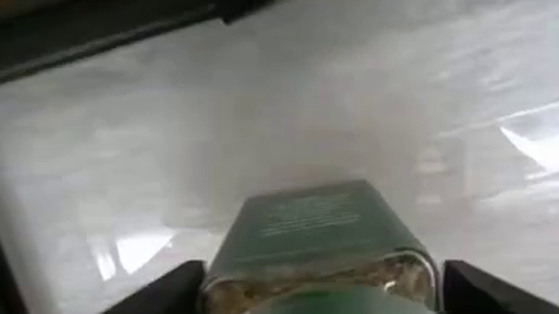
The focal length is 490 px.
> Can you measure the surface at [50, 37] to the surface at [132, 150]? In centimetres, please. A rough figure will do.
around 4 cm
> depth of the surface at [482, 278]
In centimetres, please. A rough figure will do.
around 9 cm
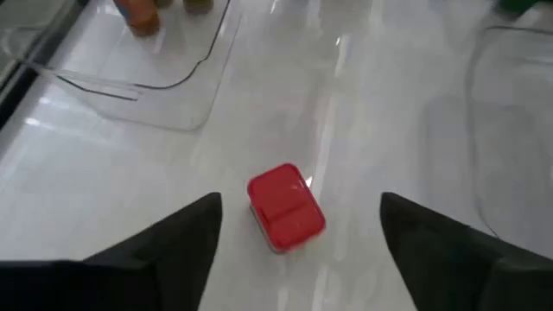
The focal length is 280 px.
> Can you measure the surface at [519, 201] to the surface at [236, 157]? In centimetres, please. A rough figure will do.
around 34 cm
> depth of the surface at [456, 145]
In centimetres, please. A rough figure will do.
around 35 cm
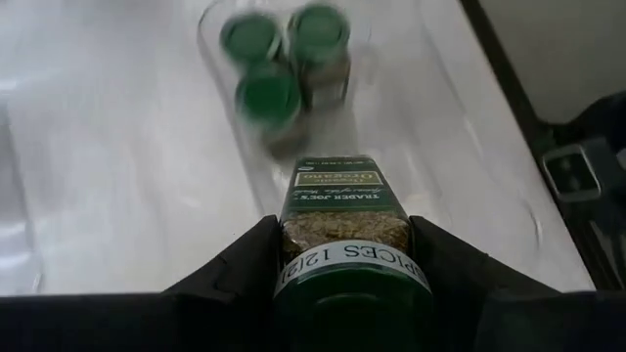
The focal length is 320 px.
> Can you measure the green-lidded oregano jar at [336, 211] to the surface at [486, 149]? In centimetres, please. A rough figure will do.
around 28 cm
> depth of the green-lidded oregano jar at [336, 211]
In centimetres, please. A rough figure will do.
around 9 cm
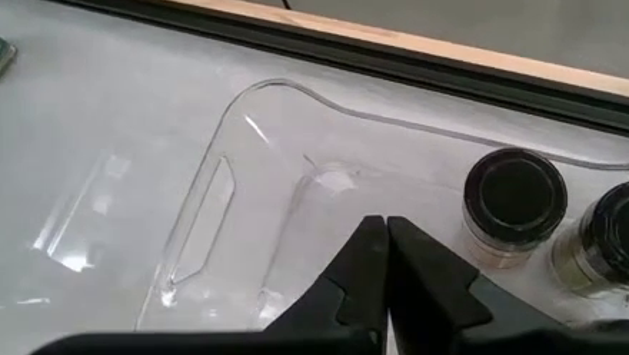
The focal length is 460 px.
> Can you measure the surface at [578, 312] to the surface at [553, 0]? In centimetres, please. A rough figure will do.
around 120 cm
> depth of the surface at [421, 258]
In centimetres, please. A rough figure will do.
around 8 cm
